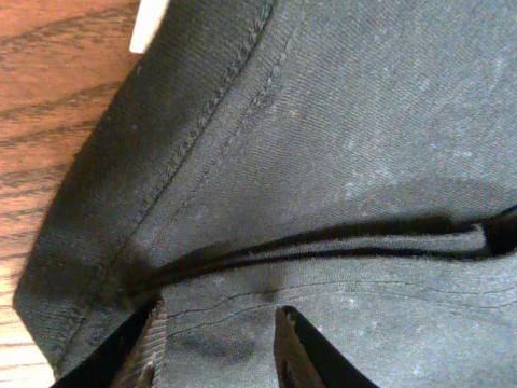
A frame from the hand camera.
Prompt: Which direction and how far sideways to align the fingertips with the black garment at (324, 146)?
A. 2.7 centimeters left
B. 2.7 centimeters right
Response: B

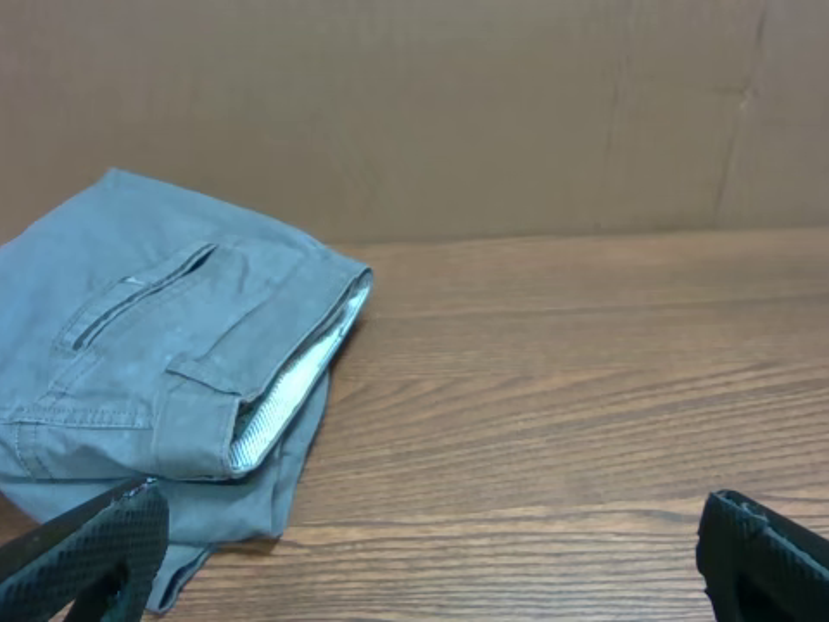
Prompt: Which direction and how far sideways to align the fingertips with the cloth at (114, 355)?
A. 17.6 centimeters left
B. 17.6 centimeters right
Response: A

